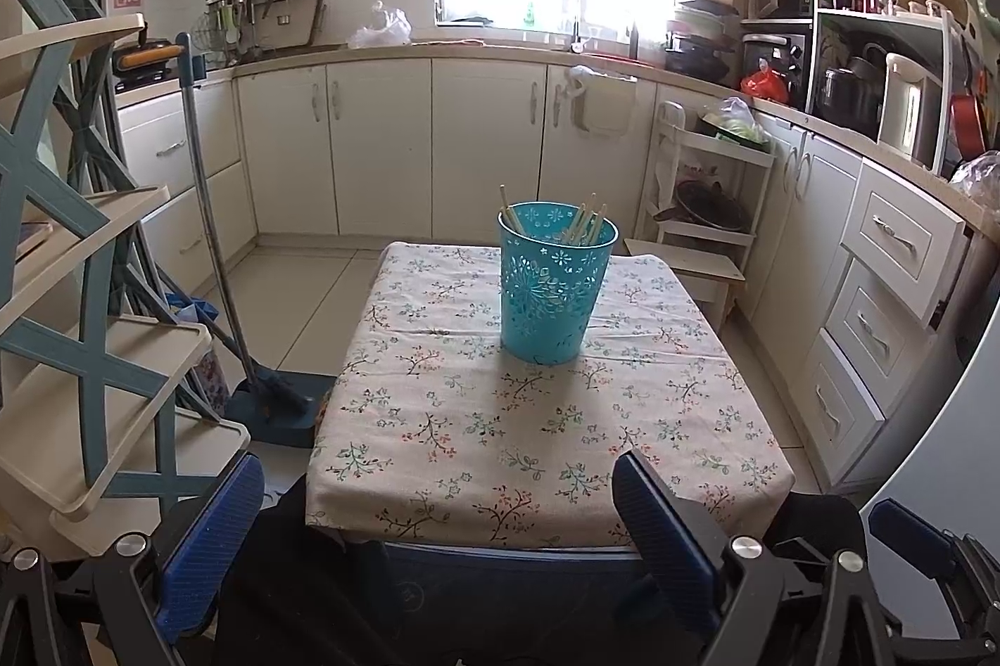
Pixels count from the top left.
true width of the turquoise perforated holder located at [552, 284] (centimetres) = 11.4
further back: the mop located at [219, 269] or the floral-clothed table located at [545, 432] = mop
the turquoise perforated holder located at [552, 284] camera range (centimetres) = 43.6
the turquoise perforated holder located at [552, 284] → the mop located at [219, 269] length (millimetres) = 544
